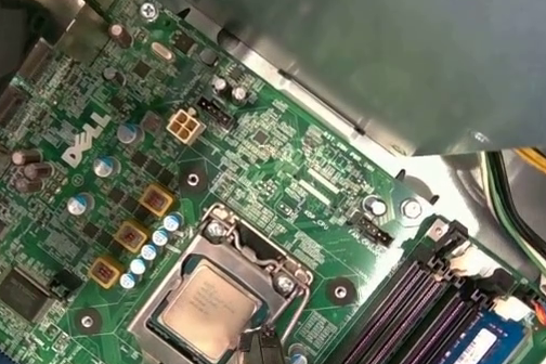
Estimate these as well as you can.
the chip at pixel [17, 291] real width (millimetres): 16
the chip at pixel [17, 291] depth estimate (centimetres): 18.0
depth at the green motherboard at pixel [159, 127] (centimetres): 17.4
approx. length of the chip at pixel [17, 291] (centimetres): 2.2
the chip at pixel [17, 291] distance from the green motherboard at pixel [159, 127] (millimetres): 92
